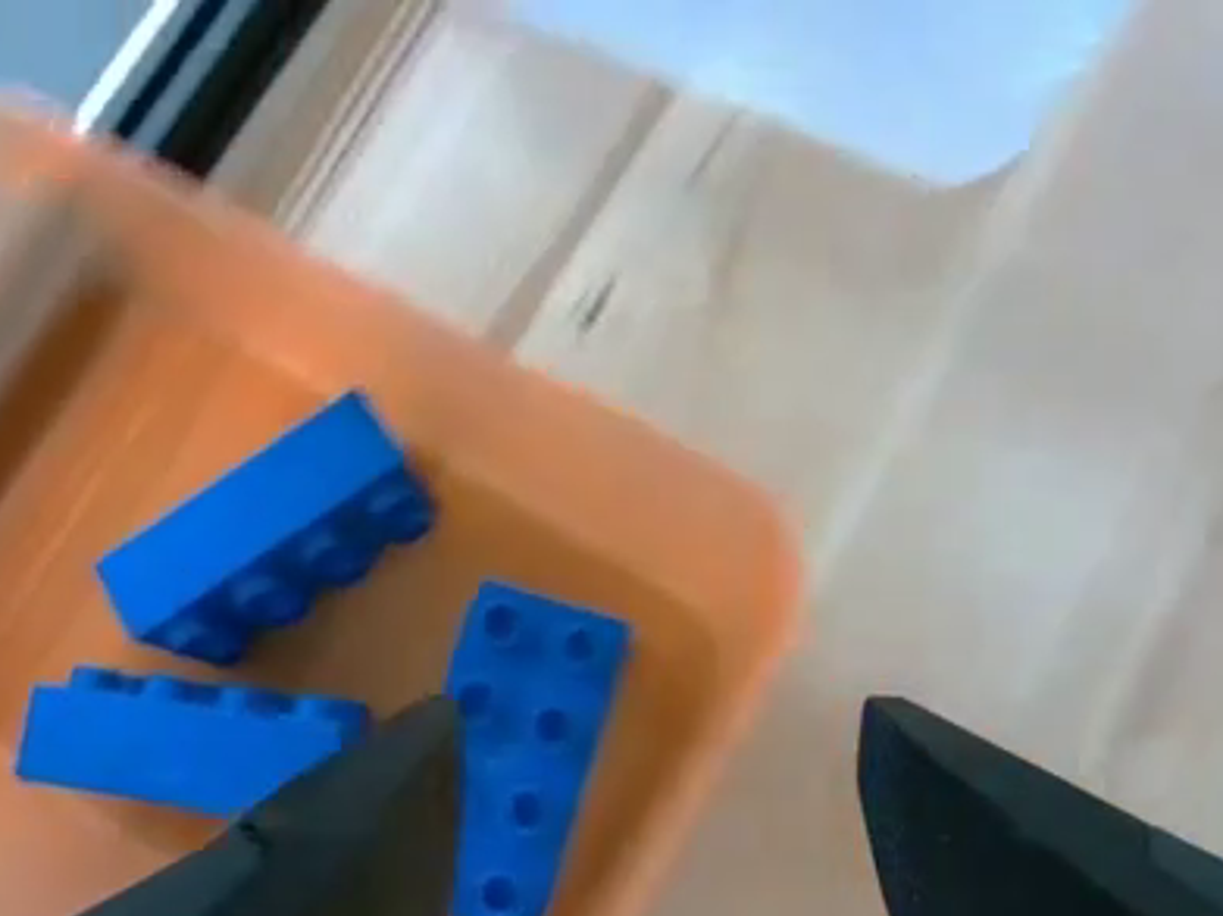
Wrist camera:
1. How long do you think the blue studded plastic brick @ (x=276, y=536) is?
approximately 0.062 metres
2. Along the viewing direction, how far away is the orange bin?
approximately 0.236 metres
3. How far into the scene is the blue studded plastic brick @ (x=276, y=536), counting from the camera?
approximately 0.195 metres
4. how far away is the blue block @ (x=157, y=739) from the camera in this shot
approximately 0.189 metres
